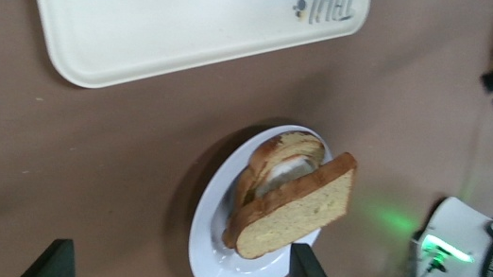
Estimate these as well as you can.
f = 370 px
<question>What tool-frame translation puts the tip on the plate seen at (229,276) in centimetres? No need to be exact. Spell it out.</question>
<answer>Four centimetres right, fourteen centimetres down and twenty-five centimetres forward.</answer>
